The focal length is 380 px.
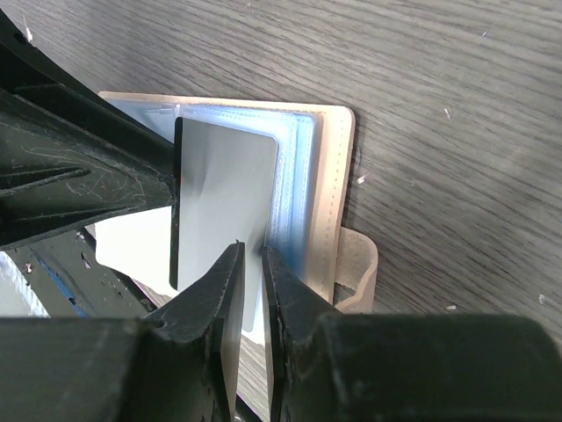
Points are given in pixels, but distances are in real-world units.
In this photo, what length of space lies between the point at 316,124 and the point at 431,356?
105 mm

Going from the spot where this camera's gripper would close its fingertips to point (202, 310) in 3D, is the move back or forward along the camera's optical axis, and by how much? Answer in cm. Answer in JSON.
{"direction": "back", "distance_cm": 6.6}

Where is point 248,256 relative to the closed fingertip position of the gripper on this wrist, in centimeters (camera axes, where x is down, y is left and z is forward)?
(0.1, 0.1, 0.7)

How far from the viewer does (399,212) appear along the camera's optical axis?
0.12 meters

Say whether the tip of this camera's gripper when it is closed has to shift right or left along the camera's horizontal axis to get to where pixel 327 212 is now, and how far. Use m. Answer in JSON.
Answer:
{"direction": "right", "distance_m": 0.028}

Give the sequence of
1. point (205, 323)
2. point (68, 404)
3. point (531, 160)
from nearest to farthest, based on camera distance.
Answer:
1. point (68, 404)
2. point (205, 323)
3. point (531, 160)

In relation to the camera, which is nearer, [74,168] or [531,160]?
[531,160]

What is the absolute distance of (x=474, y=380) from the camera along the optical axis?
0.104 ft

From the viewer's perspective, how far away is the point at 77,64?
0.23 m

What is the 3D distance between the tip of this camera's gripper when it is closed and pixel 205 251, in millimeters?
30

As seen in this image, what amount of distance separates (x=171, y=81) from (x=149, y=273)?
0.324 ft

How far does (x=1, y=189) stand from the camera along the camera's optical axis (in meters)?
0.14

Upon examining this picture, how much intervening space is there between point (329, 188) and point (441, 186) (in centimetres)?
3.5

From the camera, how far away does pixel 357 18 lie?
0.402ft

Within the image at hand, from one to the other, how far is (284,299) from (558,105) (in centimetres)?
8.3

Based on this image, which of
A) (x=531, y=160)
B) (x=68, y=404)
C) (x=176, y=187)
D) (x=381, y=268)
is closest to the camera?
(x=68, y=404)

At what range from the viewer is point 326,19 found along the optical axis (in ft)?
0.42

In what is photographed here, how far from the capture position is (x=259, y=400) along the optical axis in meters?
0.18

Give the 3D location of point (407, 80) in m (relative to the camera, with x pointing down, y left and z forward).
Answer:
(-0.039, -0.038, 0.117)

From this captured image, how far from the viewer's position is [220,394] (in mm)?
81

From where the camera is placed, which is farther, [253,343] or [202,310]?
[253,343]

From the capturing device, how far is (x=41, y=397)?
0.03m

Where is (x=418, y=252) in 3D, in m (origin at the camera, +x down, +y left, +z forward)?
(0.013, -0.043, 0.123)

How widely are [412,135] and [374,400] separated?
0.332 ft

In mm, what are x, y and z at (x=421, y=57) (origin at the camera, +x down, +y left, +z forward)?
(-45, -41, 113)

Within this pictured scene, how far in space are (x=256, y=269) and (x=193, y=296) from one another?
64 mm

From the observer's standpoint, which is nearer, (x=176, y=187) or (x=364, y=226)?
(x=364, y=226)
